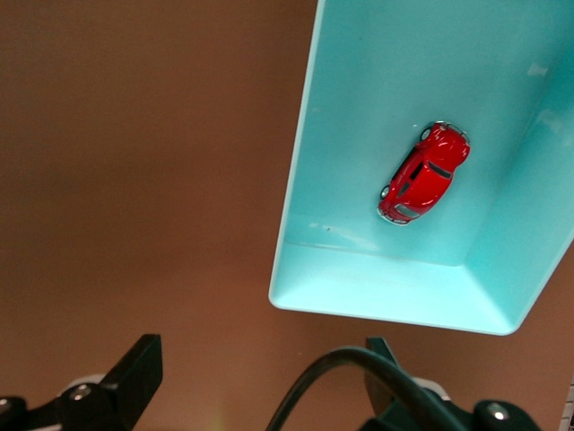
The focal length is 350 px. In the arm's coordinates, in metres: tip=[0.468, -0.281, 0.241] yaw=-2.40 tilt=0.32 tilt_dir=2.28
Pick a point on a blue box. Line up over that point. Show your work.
Blue box: pixel (358, 296)
Where the gripper would land: (278, 181)
Gap right in the picture ≈ 0.078 m
Gap up in the picture ≈ -0.094 m
Picture right, in the arm's axes = (cos(yaw), sin(yaw)) = (cos(-2.40), sin(-2.40)) = (-0.737, -0.675)
Picture up, in the arm's axes = (-sin(yaw), cos(yaw)) = (0.675, -0.737)
Move = gap right * picture right + gap up * picture up = 0.078 * (-0.737, -0.675) + (-0.094) * (0.675, -0.737) = (-0.121, 0.017) m
Target = tip + move = (0.468, -0.281) + (-0.121, 0.017) = (0.347, -0.264) m
Length of the move = sqrt((-0.121)^2 + 0.017^2) = 0.122 m
Lined up to begin with (within 0.02 m)? 0.122 >= 0.02, so no
